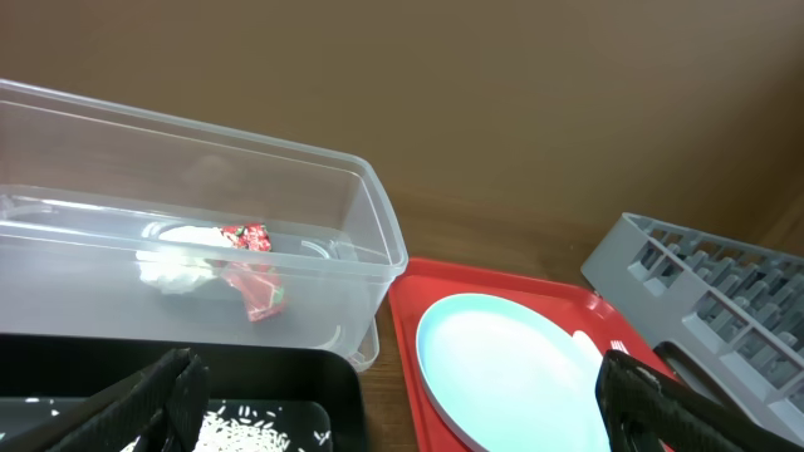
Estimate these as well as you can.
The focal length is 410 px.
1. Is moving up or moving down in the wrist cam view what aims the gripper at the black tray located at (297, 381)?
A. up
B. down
B
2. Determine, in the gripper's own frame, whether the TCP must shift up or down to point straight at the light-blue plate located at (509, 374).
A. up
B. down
B
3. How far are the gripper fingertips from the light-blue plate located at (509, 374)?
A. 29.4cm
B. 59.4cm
A
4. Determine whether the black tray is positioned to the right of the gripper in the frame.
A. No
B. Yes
A
